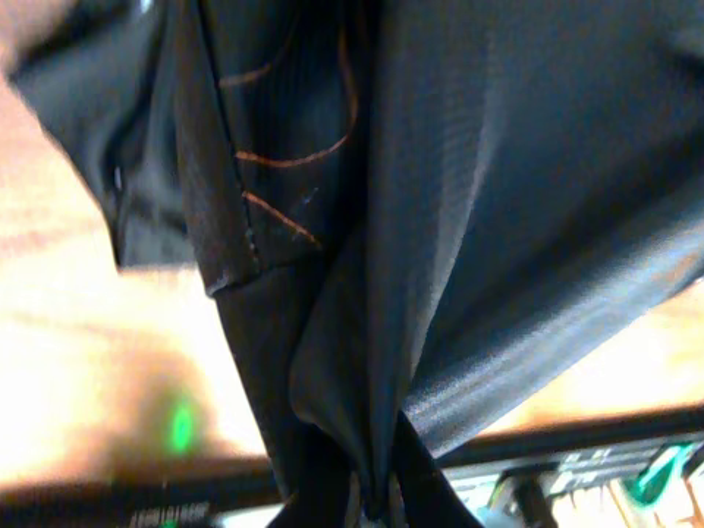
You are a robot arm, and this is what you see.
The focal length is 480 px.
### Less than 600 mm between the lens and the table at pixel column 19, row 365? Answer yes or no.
yes

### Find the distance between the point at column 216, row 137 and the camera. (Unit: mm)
Estimated at 155 mm.

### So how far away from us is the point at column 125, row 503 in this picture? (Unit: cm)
Around 29.9 cm.

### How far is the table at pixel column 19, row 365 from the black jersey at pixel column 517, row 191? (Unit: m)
Somewhere around 0.238 m.

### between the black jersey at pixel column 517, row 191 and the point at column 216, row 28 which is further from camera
The farther one is the black jersey at pixel column 517, row 191.

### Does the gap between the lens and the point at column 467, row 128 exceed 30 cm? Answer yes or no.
no

